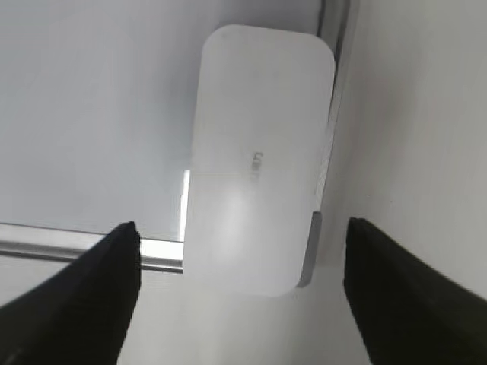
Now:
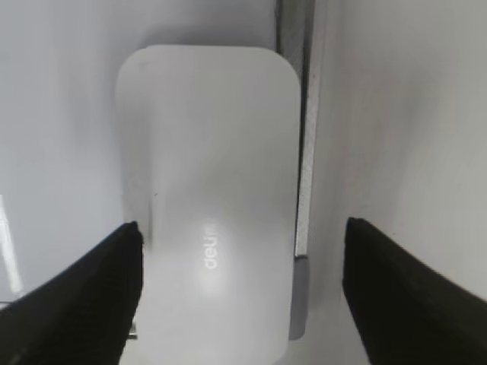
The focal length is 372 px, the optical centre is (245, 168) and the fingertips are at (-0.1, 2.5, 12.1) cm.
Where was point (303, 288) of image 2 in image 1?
[316, 239]
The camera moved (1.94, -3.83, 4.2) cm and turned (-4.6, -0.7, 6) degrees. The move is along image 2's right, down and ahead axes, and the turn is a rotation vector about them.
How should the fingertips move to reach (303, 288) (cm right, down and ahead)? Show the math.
Same point in image 1: (316, 239)
Lens distortion: small
Corrected for the turn = (316, 239) rotated by (4.6, 0.7, -6) degrees = (325, 201)
Parallax in y = 201 - 288 = -87 px
Pixels from centre = 201 - 168 = 33 px
Depth = (focal length * move down - pixels from centre * move ahead) / parallax = (372 * (-3.83) - 33 * 4.2) / (-87) = (-1424.76 - 138.6) / (-87) = -1563.36 / (-87) = 18.0 cm
Right of the camera = (x - centre x) * depth / focal length = (303 - 245) * 18.0 / 372 = 2.8 cm
Down from the camera = (y - centre y) * depth / focal length = (288 - 168) * 18.0 / 372 = 5.8 cm
From the fingertips = (right, down, depth) - fingertips = (2.8, 5.8, 18.0) - (-0.1, 2.5, 12.1) = (2.9, 3.3, 5.9) cm
If I closed now, would that point be between the fingertips? no
